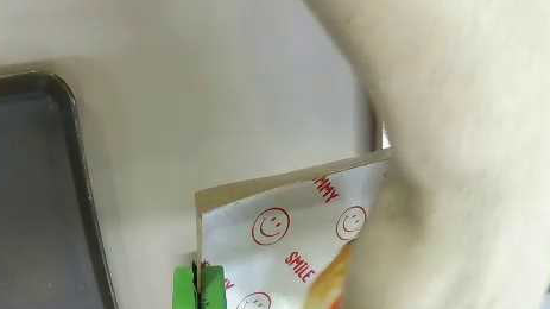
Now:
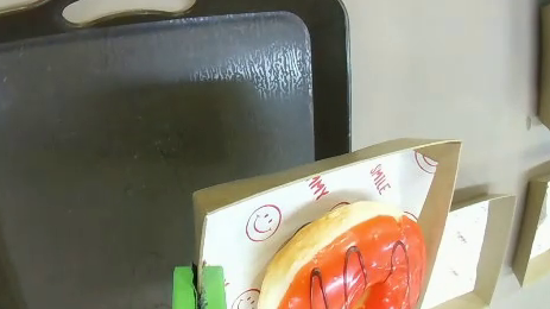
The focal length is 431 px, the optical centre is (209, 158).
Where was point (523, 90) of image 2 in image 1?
[344, 136]
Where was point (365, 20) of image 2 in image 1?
[117, 88]
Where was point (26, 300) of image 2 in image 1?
out of view
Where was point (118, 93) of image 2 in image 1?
out of view
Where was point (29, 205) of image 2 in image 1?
out of view
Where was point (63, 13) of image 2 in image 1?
out of view
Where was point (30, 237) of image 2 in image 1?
out of view
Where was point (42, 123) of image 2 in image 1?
out of view
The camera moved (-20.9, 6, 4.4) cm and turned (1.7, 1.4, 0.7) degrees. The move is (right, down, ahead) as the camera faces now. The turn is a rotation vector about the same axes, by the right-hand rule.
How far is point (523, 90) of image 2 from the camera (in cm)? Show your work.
Same point in image 1: (344, 136)
Lens distortion: too large to triangulate
Depth by eye ≈ 36.8 cm
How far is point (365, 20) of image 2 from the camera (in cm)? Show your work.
Same point in image 1: (117, 88)
Lens distortion: too large to triangulate
Depth by eye ≈ 31.2 cm
